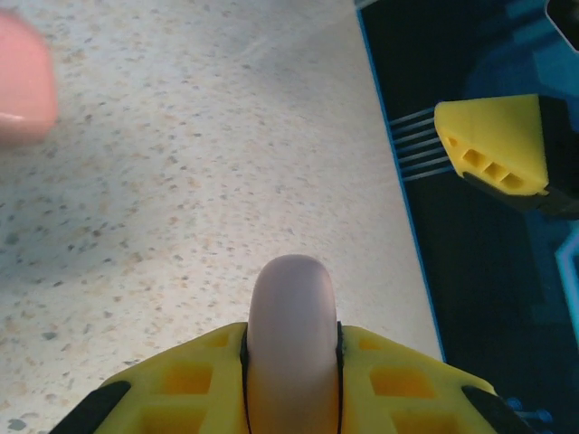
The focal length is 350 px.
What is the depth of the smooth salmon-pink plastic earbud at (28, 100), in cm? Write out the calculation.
Real size ~ 3.9 cm
Endpoints: (28, 25), (28, 143)
Size in pixels = 143 - 25 = 118 px
Depth = focal length * real size / size in pixels = 350 * 3.9 / 118 = 11.6 cm
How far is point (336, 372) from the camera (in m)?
0.071
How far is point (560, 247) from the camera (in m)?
0.555
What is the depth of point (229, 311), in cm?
19.6
